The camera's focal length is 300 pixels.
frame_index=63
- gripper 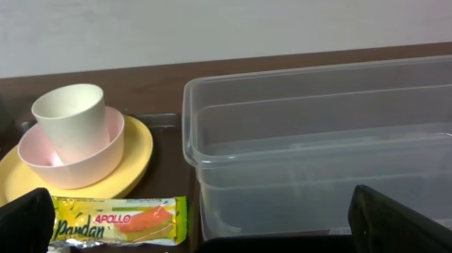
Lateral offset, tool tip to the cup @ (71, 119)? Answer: 124mm to the left
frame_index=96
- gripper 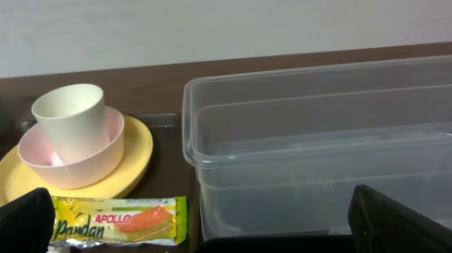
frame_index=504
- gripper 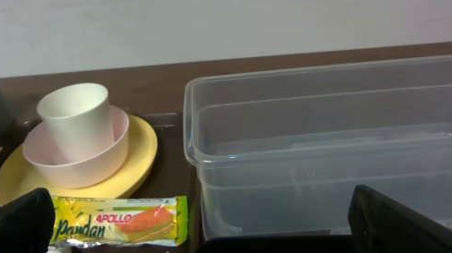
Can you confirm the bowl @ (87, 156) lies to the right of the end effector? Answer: no
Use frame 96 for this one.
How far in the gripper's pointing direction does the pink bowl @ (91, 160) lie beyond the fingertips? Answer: about 184mm
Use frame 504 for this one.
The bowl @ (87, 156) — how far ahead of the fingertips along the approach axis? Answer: about 199mm
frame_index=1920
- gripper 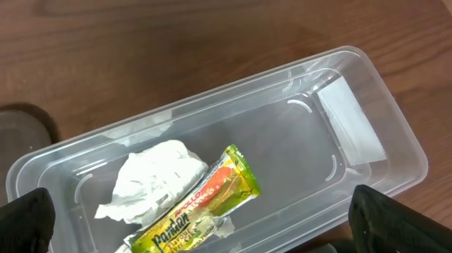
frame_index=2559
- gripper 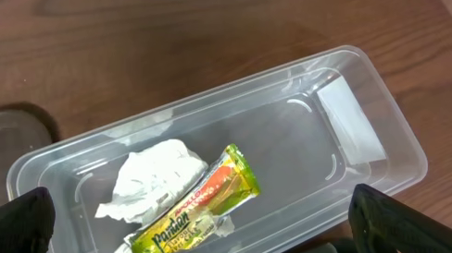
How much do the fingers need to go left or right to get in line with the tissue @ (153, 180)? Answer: 42mm to the left
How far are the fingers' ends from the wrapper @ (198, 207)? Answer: about 196mm
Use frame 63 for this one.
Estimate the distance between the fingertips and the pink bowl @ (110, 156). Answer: about 249mm
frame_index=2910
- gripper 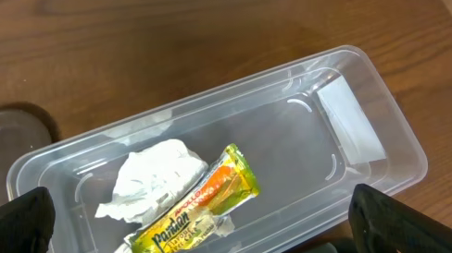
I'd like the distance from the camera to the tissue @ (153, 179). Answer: about 291mm
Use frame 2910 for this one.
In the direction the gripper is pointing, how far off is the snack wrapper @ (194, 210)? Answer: about 141mm
